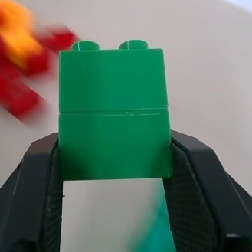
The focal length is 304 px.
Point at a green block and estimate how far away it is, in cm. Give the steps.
Position in the image: (113, 116)
Opposite edges: (59, 146), (169, 143)
Size in the image = sqrt((169 - 59)^2 + (146 - 143)^2) = 110 px
Real size: about 3.2 cm
Distance = focal length * real size / size in the image = 304 * 3.2 / 110 = 8.8 cm
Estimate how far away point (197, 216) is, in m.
0.07
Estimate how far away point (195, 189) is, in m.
0.07
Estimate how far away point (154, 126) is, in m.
0.09
